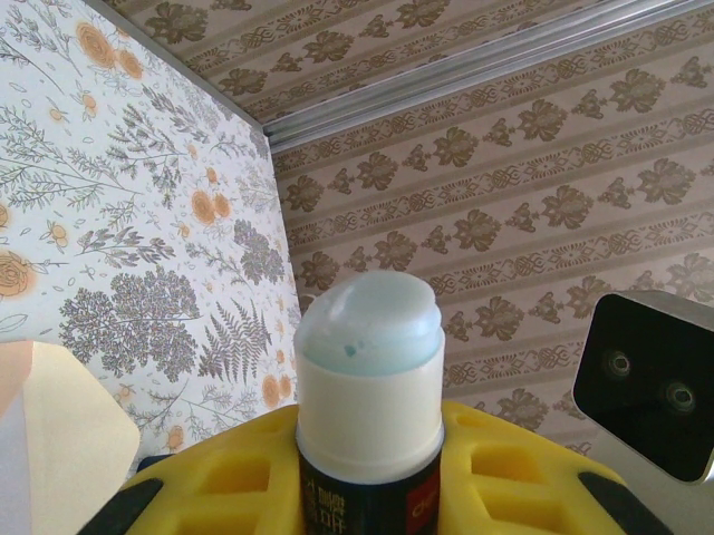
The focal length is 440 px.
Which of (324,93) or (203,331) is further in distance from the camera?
(324,93)

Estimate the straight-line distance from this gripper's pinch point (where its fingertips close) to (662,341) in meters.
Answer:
0.083

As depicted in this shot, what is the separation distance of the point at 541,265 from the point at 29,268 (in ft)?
2.017

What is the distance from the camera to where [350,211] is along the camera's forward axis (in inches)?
29.36

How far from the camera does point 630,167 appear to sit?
0.630 metres

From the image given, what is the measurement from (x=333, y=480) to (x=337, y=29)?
61.7cm

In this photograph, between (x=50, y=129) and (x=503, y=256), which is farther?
(x=503, y=256)

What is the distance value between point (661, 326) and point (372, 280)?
0.091 meters

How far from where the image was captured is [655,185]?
61.9 cm

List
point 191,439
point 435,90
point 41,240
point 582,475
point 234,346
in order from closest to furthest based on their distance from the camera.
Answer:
point 582,475, point 41,240, point 191,439, point 234,346, point 435,90

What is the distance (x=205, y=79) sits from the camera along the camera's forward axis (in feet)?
2.004

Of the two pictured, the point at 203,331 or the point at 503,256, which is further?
the point at 503,256

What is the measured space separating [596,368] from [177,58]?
23.97 inches

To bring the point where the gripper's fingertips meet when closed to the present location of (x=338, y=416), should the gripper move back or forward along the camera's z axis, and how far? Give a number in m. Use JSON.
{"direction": "back", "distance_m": 0.032}

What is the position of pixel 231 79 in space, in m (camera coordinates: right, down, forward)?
(-0.188, -0.274, 0.628)

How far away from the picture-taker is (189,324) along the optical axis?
0.428 metres

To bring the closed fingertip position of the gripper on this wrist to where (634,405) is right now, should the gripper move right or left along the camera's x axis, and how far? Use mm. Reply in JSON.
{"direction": "right", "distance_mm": 75}

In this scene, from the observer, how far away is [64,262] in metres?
0.314

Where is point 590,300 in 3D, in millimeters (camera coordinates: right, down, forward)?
(336, 47, 631)

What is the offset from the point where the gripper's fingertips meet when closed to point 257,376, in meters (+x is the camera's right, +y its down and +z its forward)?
(-0.127, 0.096, 0.429)

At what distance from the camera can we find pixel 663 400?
0.375 ft

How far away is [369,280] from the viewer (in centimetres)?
6.9

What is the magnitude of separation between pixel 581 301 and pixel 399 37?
464mm

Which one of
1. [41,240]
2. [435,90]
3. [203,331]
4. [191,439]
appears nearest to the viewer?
[41,240]

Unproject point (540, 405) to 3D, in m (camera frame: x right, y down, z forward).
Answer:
(0.265, 0.202, 0.638)

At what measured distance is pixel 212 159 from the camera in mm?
543

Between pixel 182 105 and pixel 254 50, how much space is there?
14.0 cm
